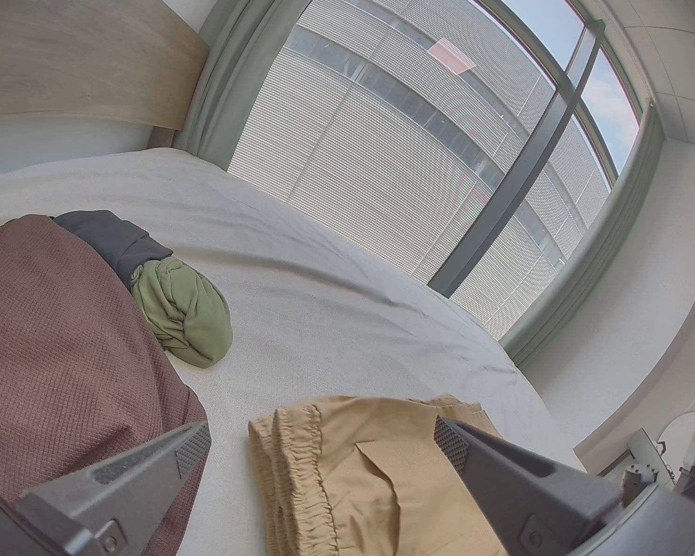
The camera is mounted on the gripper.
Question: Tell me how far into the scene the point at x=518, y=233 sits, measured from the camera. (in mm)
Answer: Approximately 1347 mm.

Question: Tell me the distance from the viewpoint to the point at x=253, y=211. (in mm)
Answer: That's 655 mm.

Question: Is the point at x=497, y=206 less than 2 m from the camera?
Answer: Yep.

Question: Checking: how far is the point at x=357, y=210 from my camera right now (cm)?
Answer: Somewhere near 125.7 cm.

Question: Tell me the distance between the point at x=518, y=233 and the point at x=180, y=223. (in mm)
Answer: ~1680 mm

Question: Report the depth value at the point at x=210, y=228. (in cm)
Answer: Around 41.9 cm.

